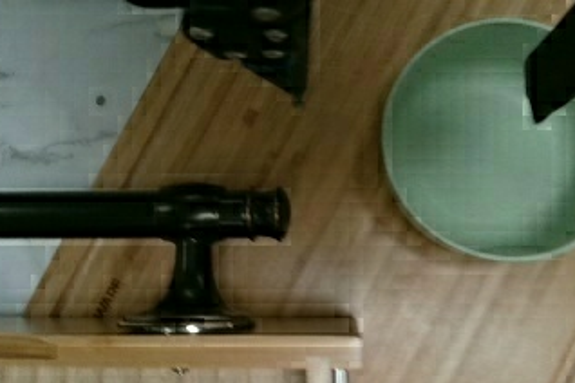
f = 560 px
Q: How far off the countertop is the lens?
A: ~32.9 cm.
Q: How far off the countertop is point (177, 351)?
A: ~11.5 cm.
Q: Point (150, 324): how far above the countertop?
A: ~10.6 cm.
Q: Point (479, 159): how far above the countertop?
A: ~2.1 cm.
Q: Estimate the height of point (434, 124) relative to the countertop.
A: ~2.3 cm.
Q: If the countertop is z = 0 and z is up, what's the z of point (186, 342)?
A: ~11.5 cm.
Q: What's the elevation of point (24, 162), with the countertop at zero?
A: ~0.0 cm.
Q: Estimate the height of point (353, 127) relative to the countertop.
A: ~1.8 cm.
